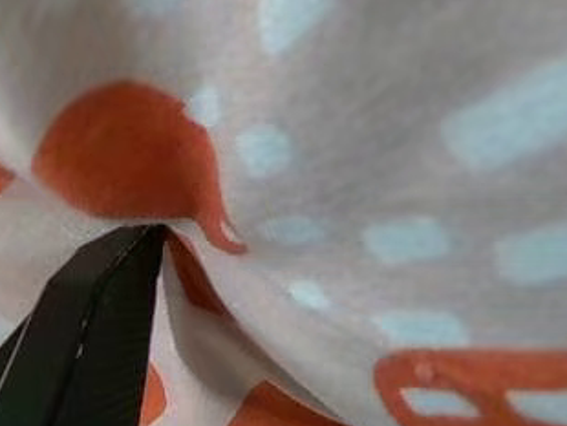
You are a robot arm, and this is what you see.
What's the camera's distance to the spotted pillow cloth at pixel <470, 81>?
About 5.7 centimetres.
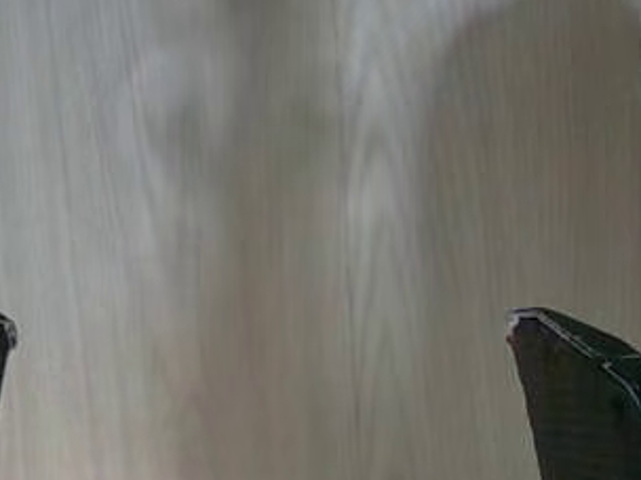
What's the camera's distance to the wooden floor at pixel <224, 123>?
About 49.9 centimetres.
